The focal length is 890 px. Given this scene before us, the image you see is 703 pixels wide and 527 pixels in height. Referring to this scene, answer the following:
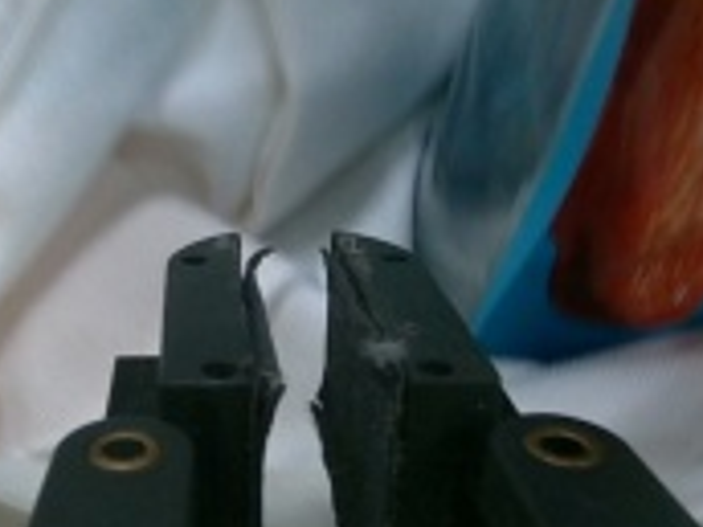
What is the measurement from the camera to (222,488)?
7.8cm

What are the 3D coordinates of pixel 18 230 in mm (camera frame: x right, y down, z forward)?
(-73, -7, 185)

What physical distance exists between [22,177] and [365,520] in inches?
5.27

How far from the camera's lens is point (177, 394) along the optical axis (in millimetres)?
77

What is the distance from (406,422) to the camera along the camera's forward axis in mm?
78

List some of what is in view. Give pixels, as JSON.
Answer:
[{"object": "white cloth", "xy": [26, 63]}]

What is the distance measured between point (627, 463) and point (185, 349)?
0.039m

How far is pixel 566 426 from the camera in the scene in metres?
0.076

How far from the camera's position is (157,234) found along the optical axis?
0.200 m

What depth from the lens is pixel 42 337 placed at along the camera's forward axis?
182mm

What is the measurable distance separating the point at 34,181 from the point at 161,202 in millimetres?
31

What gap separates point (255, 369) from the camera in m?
0.081

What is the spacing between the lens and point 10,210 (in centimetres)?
18.5

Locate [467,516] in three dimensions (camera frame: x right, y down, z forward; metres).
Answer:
(0.010, 0.022, 0.079)
